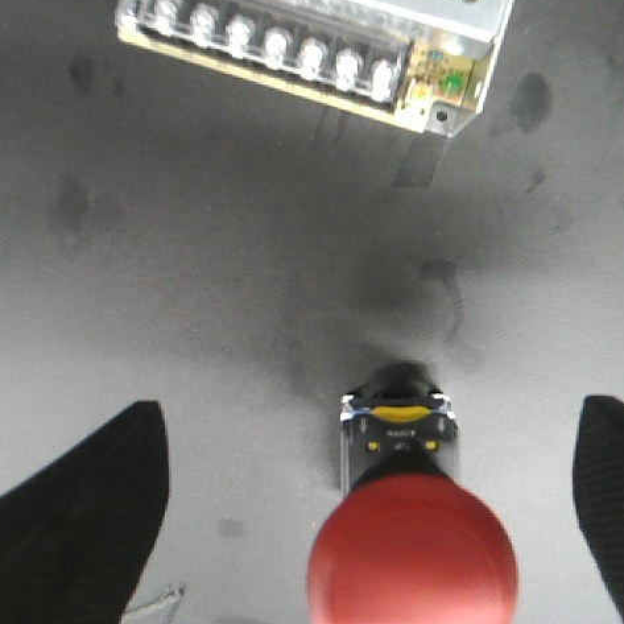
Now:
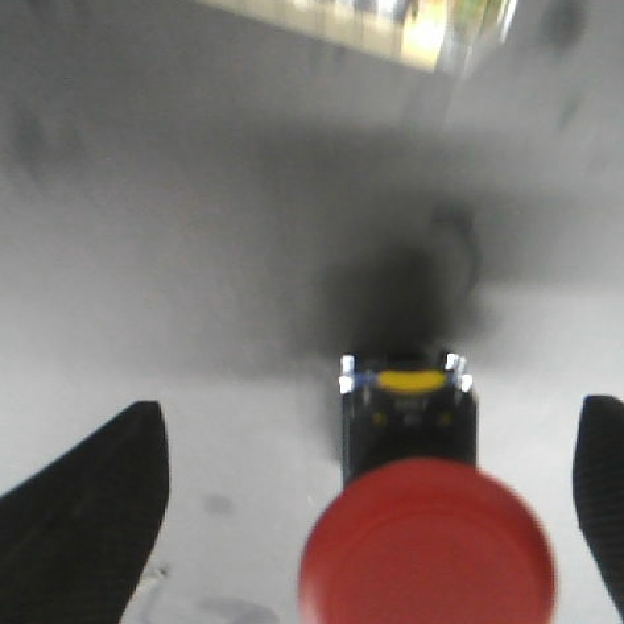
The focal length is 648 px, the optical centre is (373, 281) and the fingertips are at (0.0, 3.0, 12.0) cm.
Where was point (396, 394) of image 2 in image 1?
[388, 424]
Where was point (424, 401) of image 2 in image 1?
[412, 429]
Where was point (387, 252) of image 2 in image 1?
[381, 301]
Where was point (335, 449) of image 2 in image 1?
[336, 478]
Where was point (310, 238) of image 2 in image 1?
[315, 289]
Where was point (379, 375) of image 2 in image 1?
[374, 410]
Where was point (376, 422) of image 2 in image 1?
[371, 450]
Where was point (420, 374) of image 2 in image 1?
[409, 408]
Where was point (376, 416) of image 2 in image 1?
[371, 444]
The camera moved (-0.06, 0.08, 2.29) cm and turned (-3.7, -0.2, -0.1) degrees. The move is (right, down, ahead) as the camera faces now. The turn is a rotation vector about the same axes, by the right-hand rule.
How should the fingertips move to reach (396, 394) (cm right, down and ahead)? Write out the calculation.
Match in image 1: (388, 424)
Lens distortion: small
Without the rotation = (388, 424) rotated by (3.7, 0.2, 0.1) degrees = (390, 381)
Shift in y = 381 - 394 = -13 px
Pixels from centre = 381 - 281 = 100 px
Depth = (focal length · move down - pixels from centre · move ahead) / shift = (648 · 0.08 - 100 · 2.29) / (-13) = (51.84 - 229) / (-13) = -177.16 / (-13) = 13.6 cm
Right of the camera = (x - centre x) · depth / focal length = (396 - 373) · 13.6 / 648 = 0.5 cm
Down from the camera = (y - centre y) · depth / focal length = (394 - 281) · 13.6 / 648 = 2.4 cm
Offset = (right, down, depth) - fingertips = (0.5, 2.4, 13.6) - (0.0, 3.0, 12.0) = (0.5, -0.6, 1.6) cm
Between the fingers? no
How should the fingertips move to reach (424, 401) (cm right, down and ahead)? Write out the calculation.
Match in image 1: (412, 429)
Lens distortion: small
Without the rotation = (412, 429) rotated by (3.7, 0.2, 0.1) degrees = (414, 386)
Shift in y = 386 - 401 = -15 px
Pixels from centre = 386 - 281 = 105 px
Depth = (focal length · move down - pixels from centre · move ahead) / shift = (648 · 0.08 - 105 · 2.29) / (-15) = (51.84 - 240.45) / (-15) = -188.61 / (-15) = 12.6 cm
Right of the camera = (x - centre x) · depth / focal length = (424 - 373) · 12.6 / 648 = 1.0 cm
Down from the camera = (y - centre y) · depth / focal length = (401 - 281) · 12.6 / 648 = 2.3 cm
Offset = (right, down, depth) - fingertips = (1.0, 2.3, 12.6) - (0.0, 3.0, 12.0) = (1.0, -0.7, 0.6) cm
Between the fingers? maybe
